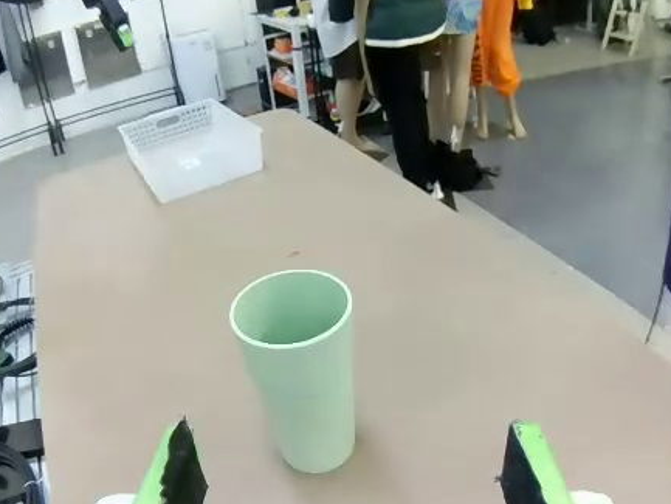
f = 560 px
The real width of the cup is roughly 7 cm.
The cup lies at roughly 37 cm from the camera.
